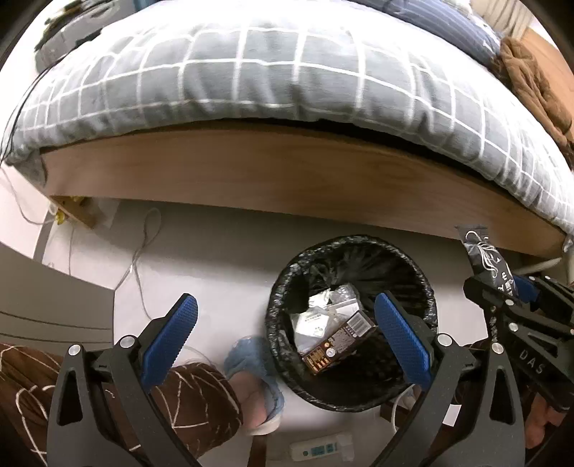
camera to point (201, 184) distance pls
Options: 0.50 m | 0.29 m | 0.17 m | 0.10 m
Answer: 0.29 m
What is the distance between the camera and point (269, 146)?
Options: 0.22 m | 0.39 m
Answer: 0.22 m
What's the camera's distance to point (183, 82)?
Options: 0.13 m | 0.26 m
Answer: 0.13 m
